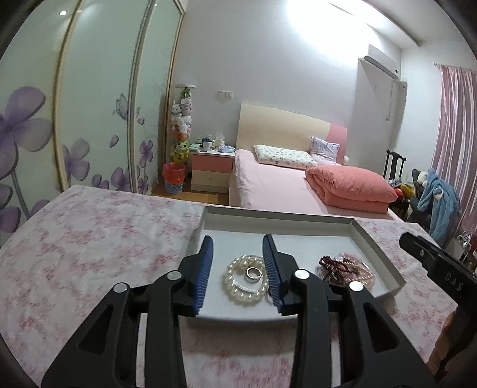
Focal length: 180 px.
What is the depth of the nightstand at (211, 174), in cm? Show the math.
Real size ≈ 46.4 cm
Edges: (210, 191), (213, 150)
Apparent size = √((213 − 210)² + (191 − 150)²) = 41 px
Distance = focal length × real size ÷ apparent size = 180 × 46.4 ÷ 41 = 203.7 cm
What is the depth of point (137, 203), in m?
0.35
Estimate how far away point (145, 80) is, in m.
1.23
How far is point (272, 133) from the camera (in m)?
2.10
